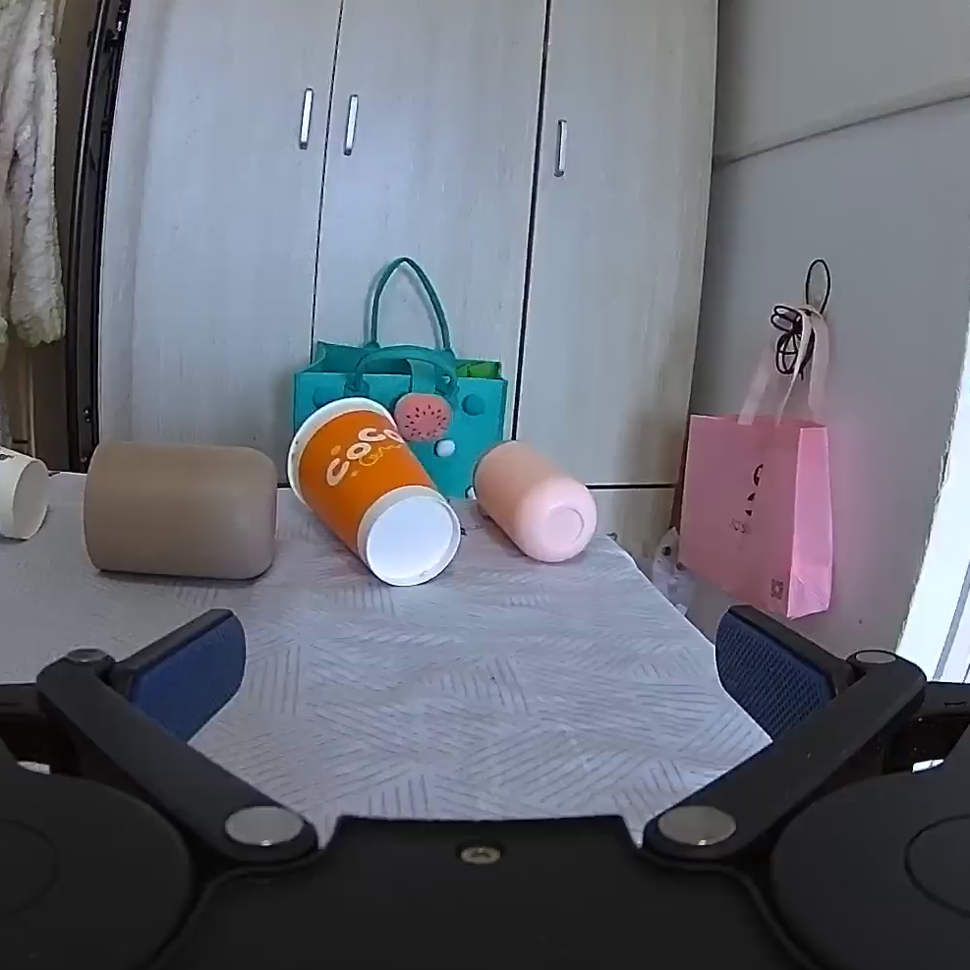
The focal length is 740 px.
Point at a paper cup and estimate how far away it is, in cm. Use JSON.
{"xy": [357, 471], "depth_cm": 44.3}
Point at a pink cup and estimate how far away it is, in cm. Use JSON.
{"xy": [542, 507], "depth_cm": 46.6}
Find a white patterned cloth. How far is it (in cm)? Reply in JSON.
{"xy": [504, 689], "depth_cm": 32.3}
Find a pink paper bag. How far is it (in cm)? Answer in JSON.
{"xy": [755, 485], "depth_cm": 102.2}
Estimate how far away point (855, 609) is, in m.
0.868
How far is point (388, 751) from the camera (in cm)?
26.8
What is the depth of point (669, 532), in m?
1.370
